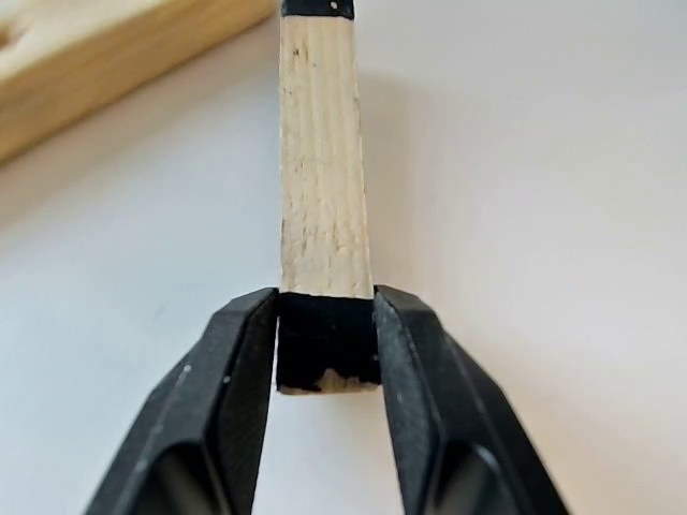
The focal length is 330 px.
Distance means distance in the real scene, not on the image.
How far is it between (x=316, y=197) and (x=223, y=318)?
0.164ft

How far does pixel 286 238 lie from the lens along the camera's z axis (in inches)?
3.96

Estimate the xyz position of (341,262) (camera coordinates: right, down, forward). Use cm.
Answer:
(0.1, -0.4, 10.0)

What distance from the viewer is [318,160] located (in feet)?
0.36

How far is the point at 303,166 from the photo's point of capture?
0.11 m

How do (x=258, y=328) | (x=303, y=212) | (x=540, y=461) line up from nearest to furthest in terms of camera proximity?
(x=540, y=461)
(x=258, y=328)
(x=303, y=212)

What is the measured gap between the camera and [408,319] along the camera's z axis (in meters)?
0.07

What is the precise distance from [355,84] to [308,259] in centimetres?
7.0

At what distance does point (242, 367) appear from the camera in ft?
0.22

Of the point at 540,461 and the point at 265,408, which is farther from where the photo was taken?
the point at 265,408

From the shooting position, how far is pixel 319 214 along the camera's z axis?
104 mm

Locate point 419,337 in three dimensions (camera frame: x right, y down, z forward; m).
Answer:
(0.017, 0.013, 0.068)

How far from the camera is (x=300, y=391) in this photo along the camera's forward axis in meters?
0.09

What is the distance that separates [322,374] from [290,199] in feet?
0.18

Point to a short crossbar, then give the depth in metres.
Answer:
(323,182), 0.107 metres

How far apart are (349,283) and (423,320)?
0.03m

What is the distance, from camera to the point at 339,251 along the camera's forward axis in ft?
0.33
